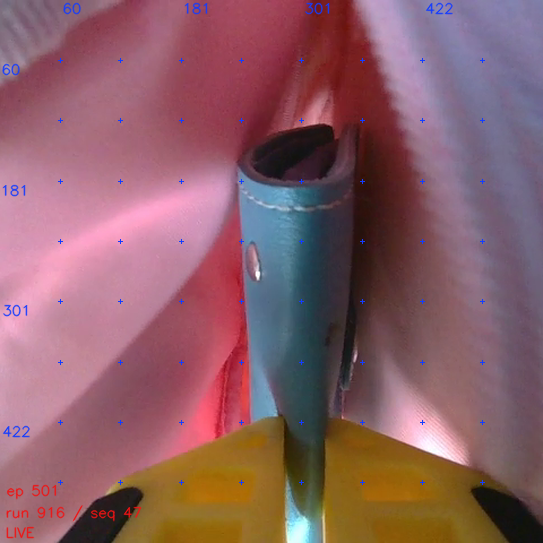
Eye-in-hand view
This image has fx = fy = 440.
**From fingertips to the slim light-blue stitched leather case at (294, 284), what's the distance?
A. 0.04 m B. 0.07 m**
A. 0.04 m

